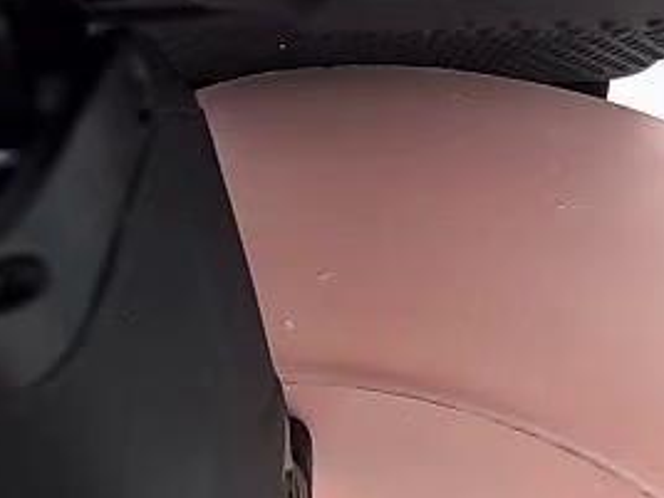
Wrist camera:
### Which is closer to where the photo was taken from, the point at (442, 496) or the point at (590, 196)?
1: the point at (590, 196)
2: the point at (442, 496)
1: the point at (590, 196)

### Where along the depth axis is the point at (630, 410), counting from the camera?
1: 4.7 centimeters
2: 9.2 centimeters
2: 9.2 centimeters

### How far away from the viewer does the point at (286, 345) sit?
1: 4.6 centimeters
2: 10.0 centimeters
2: 10.0 centimeters

